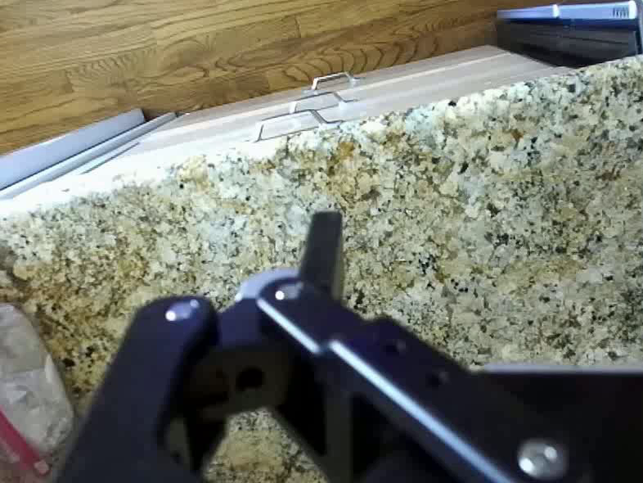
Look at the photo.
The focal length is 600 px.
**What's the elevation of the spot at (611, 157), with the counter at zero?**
Its height is 0.0 cm.

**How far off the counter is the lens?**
It's 58.1 cm up.

